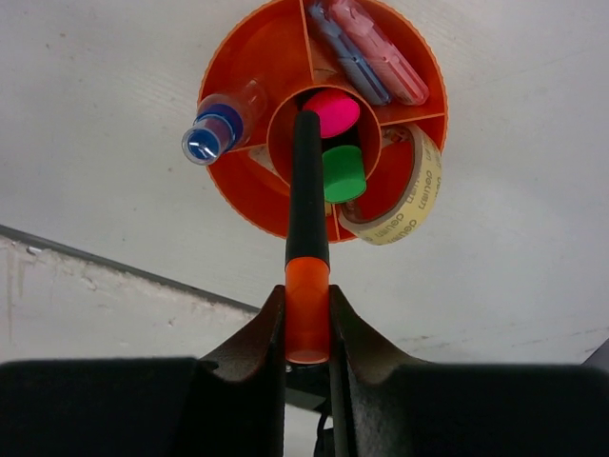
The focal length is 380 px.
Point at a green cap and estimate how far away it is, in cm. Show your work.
Location: (343, 171)
Endpoints: (340, 146), (346, 201)
Apparent size = sqrt((346 - 340)^2 + (201 - 146)^2) = 55 px
True size: about 3.0 cm
Depth = focal length * true size / apparent size = 380 * 3.0 / 55 = 20.7 cm
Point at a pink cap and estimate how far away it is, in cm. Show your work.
Location: (331, 112)
Endpoints: (320, 91), (346, 130)
Apparent size = sqrt((346 - 320)^2 + (130 - 91)^2) = 47 px
True size: about 2.4 cm
Depth = focal length * true size / apparent size = 380 * 2.4 / 47 = 19.4 cm
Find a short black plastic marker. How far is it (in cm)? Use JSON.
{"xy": [305, 189], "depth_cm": 15.0}
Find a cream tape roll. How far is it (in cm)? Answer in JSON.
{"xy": [415, 189], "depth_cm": 20.3}
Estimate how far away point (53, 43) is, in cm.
27.7
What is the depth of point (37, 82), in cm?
29.0
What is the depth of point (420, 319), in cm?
41.3
